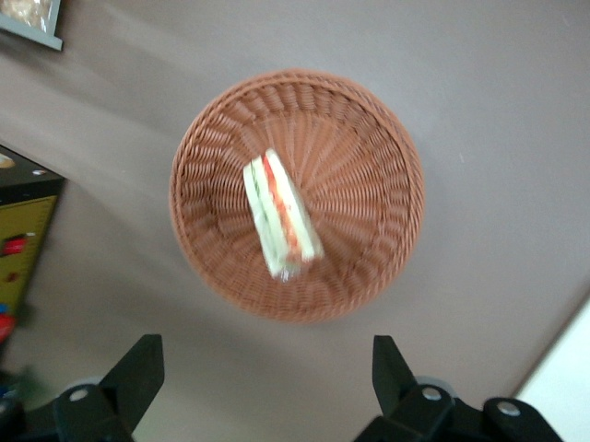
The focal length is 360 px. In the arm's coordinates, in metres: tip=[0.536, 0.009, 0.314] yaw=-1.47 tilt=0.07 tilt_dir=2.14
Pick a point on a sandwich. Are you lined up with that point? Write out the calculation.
Sandwich: pixel (281, 216)
Going straight down, the gripper lands at: (296, 239)
Offset right in the image ≈ -0.017 m
Offset up in the image ≈ 0.019 m
Image right, in the arm's axes = (cos(yaw), sin(yaw)) = (cos(-1.47), sin(-1.47)) = (0.101, -0.995)
Image up, in the arm's axes = (-sin(yaw), cos(yaw)) = (0.995, 0.101)
Move = offset right × image right + offset up × image up = -0.017 × (0.101, -0.995) + 0.019 × (0.995, 0.101) = (0.017, 0.019) m
Goal = tip + move = (0.536, 0.009) + (0.017, 0.019) = (0.553, 0.028) m
Distance to move = √(0.017² + 0.019²) = 0.025 m
Lined up (within 0.02 m)? 0.025 ≥ 0.02, so no
